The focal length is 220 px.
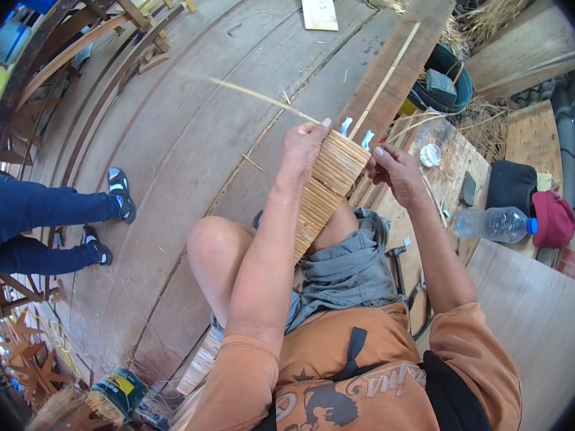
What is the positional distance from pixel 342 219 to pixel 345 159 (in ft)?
0.350

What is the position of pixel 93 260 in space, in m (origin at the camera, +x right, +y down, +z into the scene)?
(-0.943, 0.226, 0.755)

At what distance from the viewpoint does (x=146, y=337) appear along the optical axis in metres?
0.843

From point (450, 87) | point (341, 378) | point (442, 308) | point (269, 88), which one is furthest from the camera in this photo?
point (269, 88)

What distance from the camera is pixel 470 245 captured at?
19.42 inches

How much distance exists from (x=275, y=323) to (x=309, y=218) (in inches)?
7.20

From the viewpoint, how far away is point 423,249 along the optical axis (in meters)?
0.319

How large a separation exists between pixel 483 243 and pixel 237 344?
0.687m

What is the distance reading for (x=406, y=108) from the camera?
0.742 metres

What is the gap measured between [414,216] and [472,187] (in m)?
0.377

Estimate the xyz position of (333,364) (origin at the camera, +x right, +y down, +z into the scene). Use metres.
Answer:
(0.064, 0.210, 0.256)

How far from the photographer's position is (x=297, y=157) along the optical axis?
30.0 centimetres

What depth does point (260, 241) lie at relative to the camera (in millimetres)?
291

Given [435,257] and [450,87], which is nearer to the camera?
[435,257]

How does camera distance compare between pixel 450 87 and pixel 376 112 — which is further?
pixel 450 87

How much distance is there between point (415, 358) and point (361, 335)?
11.1cm

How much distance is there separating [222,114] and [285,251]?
74.0 centimetres

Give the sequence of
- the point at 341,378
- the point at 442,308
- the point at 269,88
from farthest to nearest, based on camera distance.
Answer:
1. the point at 269,88
2. the point at 442,308
3. the point at 341,378

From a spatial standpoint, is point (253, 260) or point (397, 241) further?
point (397, 241)

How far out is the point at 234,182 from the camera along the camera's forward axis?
82.4 centimetres

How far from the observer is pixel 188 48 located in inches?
31.26

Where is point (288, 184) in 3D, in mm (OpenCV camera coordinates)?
(1, -42, 297)

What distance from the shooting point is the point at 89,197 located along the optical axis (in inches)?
23.45
